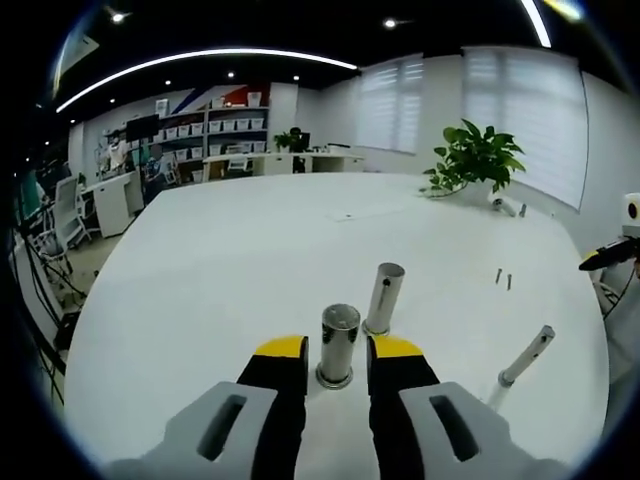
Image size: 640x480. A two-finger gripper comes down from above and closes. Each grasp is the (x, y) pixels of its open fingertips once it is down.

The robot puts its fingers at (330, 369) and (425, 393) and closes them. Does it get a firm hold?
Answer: No

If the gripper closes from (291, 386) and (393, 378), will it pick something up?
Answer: No

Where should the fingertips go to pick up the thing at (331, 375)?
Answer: [[295, 365], [373, 332]]

